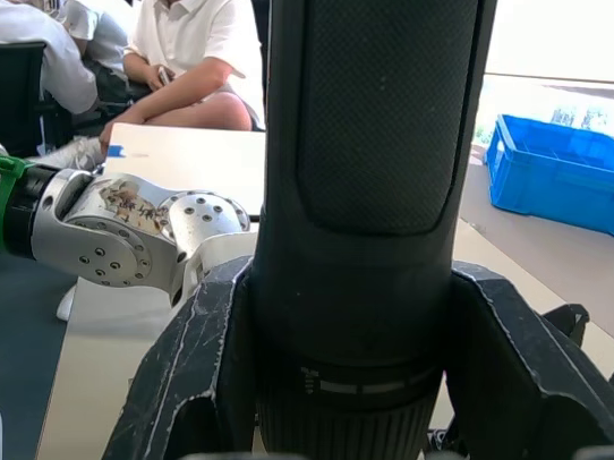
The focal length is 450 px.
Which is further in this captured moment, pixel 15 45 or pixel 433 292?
pixel 15 45

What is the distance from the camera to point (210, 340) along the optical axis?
0.065 m

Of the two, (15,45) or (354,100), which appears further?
(15,45)

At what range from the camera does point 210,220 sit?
10.14 inches

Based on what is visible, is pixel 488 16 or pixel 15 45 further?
pixel 15 45

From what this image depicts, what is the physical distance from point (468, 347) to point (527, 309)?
0.46 inches

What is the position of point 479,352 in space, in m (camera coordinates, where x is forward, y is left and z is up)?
(0.070, -0.027, -0.020)

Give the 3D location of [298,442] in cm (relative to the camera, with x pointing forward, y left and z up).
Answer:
(8.3, 0.2, -3.9)

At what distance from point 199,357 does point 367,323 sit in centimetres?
2.7

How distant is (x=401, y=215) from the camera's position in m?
0.065

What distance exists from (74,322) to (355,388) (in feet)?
0.935

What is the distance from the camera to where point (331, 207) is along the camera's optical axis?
6.5 centimetres

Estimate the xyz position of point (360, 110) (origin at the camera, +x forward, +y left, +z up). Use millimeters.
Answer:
(60, -7, 16)

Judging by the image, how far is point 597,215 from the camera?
55.9 centimetres

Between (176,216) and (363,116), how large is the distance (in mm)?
213

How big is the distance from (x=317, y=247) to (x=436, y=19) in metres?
0.036

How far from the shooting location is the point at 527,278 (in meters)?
0.429

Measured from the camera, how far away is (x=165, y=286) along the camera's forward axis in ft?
0.870

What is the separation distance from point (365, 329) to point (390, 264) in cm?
1.2

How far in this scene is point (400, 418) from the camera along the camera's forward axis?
8.0 centimetres

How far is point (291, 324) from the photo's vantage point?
7.4 cm
